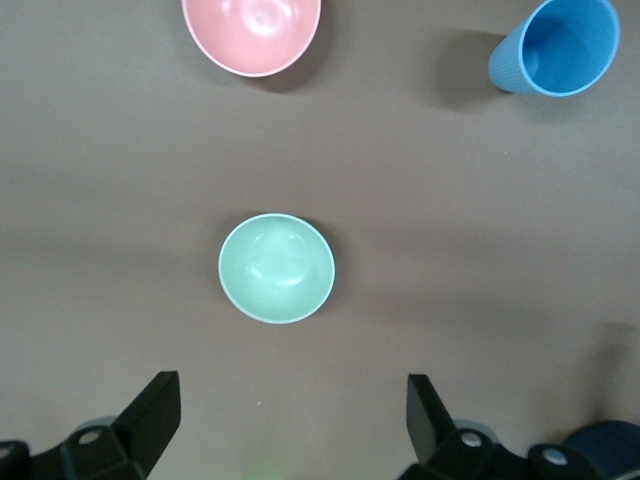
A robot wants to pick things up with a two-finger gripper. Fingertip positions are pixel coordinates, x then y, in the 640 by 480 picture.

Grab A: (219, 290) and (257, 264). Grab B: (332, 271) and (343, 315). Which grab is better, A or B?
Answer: A

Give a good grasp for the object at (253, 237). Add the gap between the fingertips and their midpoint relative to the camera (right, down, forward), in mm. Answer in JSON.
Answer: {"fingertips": [[279, 276], [291, 328]], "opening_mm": 73, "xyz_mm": [-47, 77, 490]}

